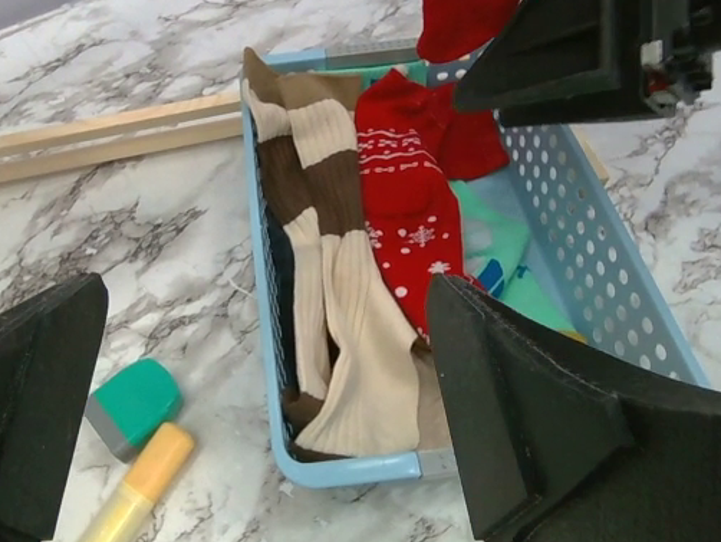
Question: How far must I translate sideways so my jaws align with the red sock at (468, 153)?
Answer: 14.7 cm to the right, roughly.

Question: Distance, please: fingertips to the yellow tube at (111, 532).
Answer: I estimate 23.5 cm.

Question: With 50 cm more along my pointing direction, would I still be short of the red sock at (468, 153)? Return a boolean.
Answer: False

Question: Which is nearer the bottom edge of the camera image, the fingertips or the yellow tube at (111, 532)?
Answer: The yellow tube at (111, 532) is nearer the bottom of the camera image than the fingertips.

